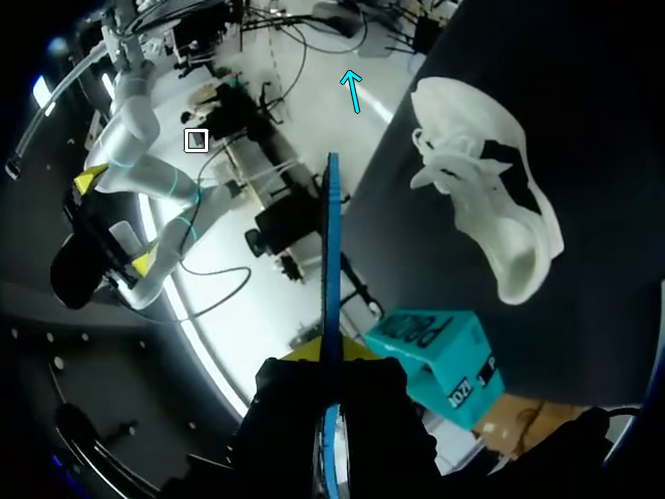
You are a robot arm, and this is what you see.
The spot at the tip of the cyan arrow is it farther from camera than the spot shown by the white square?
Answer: no
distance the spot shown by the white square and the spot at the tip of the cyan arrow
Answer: 3.45m
